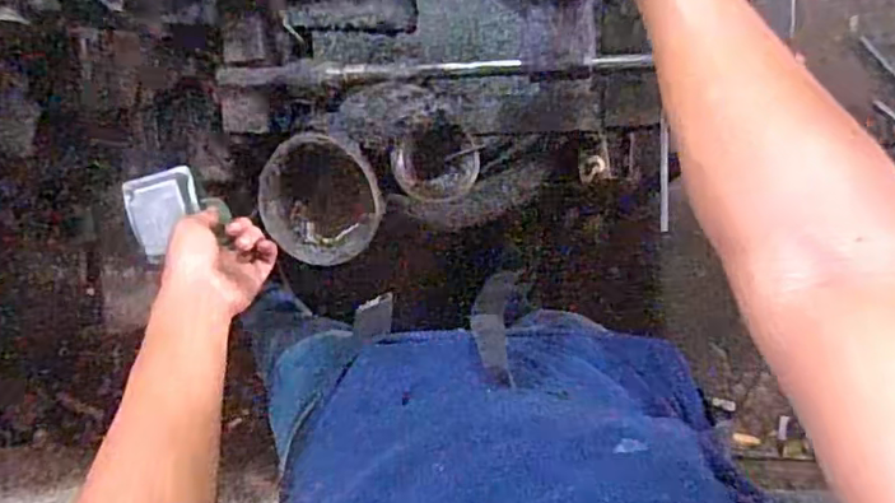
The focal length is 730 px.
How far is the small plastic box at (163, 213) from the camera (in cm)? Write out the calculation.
Endpoints: (134, 179), (161, 262)
Physical size ≈ 8.7 cm
Size in the image = sqrt((161 - 134)^2 + (262 - 179)^2) = 87 px
Depth = focal length * physical size / size in the image = 730 * 8.7 / 87 = 73.0 cm
